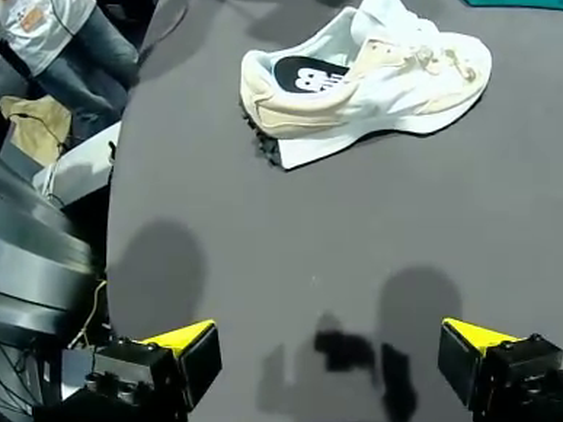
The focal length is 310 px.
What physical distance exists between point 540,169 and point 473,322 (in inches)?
7.41

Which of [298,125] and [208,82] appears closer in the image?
[298,125]

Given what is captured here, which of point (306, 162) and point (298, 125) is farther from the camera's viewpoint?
point (306, 162)

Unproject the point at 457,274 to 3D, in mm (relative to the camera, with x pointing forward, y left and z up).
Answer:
(240, -156, -57)

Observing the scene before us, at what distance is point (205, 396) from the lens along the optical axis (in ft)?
0.847

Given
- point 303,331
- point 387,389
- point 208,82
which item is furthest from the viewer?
point 208,82

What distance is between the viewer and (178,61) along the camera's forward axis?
473 millimetres

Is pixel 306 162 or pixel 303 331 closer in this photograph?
pixel 303 331

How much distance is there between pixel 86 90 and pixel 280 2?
97.9cm

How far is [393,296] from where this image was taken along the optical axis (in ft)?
0.820

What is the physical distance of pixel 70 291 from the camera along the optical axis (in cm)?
57.2

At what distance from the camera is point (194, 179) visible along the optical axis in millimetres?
357

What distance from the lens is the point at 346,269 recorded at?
27.1 cm

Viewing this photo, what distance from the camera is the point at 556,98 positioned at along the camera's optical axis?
0.268m

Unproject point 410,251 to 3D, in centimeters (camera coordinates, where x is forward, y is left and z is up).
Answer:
(26.0, -11.7, -3.6)

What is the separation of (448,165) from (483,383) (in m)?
0.265

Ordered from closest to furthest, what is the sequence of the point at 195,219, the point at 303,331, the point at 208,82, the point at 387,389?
the point at 387,389 < the point at 303,331 < the point at 195,219 < the point at 208,82

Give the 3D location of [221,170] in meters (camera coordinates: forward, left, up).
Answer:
(0.351, 0.070, 0.046)

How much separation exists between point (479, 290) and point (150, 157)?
42.1 centimetres

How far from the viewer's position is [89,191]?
29.22 inches

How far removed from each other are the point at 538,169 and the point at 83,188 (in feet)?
3.258

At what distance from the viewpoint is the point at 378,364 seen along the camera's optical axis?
0.758 feet

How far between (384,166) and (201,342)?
25.9 cm
